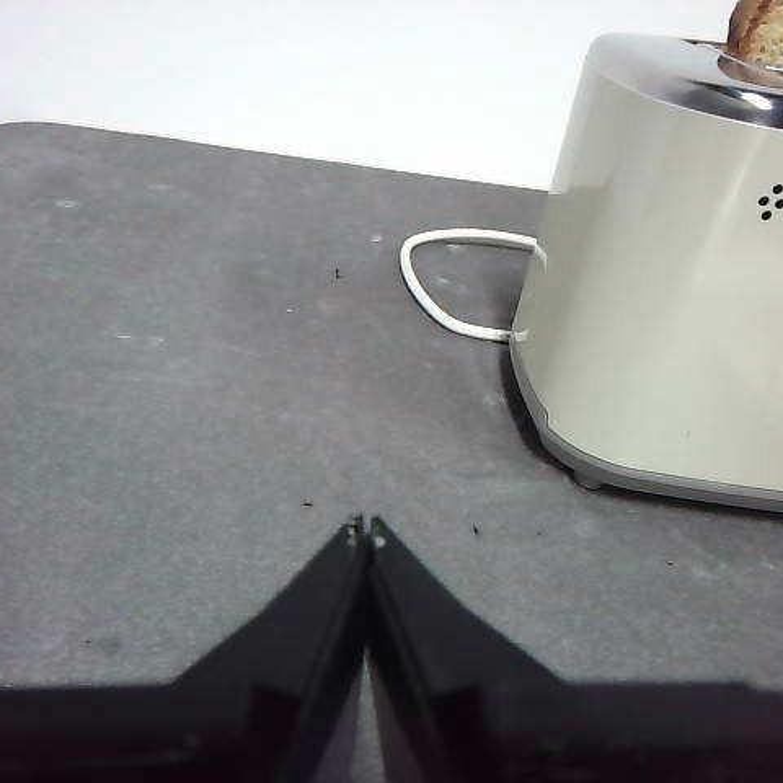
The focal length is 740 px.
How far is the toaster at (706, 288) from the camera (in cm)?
30.0
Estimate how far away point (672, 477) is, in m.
0.322
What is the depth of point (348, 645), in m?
0.106
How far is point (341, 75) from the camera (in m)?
0.708
